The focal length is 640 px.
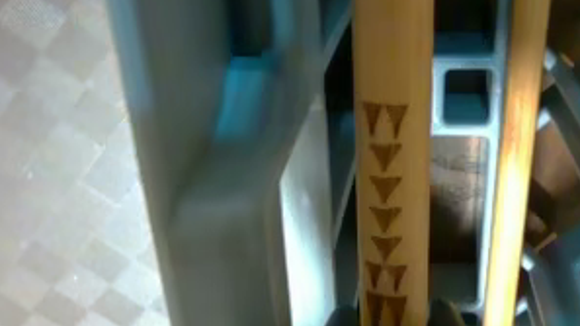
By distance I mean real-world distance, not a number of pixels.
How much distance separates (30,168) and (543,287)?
0.443 ft

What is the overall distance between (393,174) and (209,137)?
21 mm

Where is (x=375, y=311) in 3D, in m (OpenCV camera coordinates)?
(0.011, 0.018, 0.078)

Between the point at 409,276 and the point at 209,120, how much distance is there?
3.1 centimetres

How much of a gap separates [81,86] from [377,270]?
110 mm

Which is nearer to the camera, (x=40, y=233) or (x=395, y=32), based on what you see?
(x=395, y=32)

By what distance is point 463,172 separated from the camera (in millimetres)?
154

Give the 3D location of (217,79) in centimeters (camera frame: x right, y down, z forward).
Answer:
(-0.7, -0.9, 6.7)

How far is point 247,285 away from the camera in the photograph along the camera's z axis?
0.205ft

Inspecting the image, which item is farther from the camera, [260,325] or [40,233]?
[40,233]

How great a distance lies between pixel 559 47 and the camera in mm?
137

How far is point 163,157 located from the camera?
56 mm

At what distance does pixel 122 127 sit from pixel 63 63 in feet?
0.067

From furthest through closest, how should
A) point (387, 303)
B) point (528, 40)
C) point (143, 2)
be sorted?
point (528, 40), point (387, 303), point (143, 2)

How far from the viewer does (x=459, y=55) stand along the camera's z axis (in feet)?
0.426

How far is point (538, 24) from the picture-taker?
0.372ft

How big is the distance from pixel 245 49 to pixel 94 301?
14.5 cm

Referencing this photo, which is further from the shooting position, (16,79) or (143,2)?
(16,79)

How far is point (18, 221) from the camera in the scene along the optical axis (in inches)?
7.31

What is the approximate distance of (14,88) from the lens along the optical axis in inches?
6.52

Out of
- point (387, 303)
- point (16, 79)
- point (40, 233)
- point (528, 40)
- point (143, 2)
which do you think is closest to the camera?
point (143, 2)

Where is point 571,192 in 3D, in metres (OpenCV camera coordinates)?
(0.072, 0.008, 0.155)

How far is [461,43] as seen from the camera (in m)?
0.132
